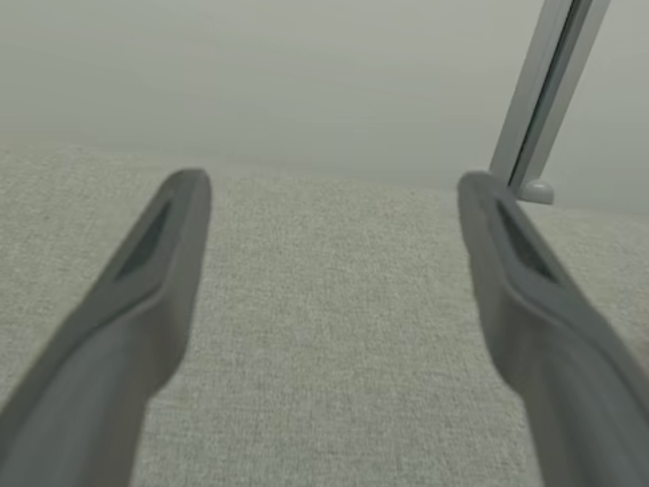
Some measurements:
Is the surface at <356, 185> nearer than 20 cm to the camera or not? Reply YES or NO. NO
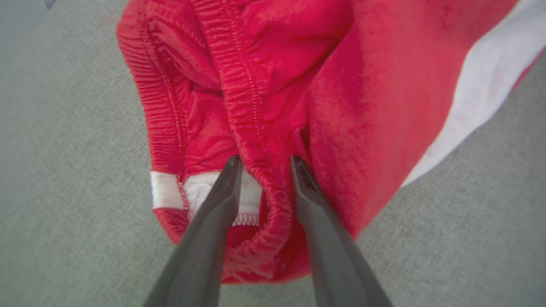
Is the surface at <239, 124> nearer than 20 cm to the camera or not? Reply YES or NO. YES
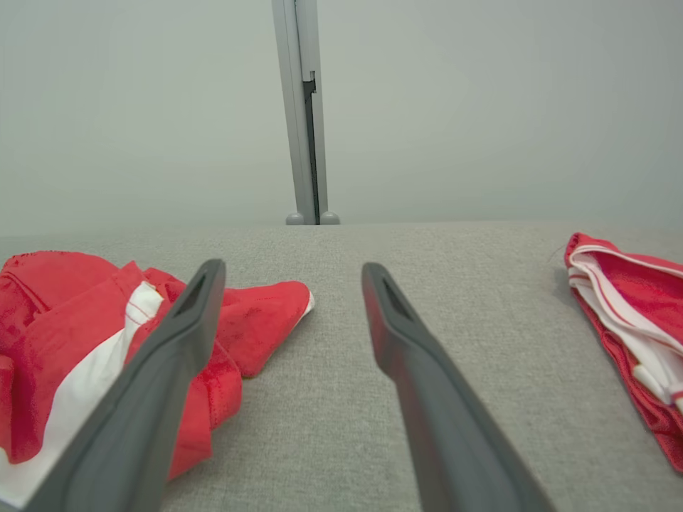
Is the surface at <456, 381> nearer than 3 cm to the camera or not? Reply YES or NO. NO
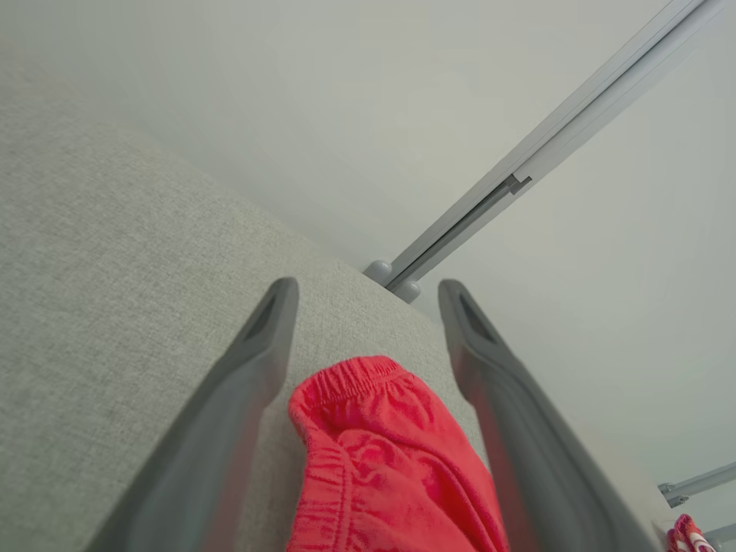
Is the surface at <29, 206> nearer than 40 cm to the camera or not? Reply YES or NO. YES
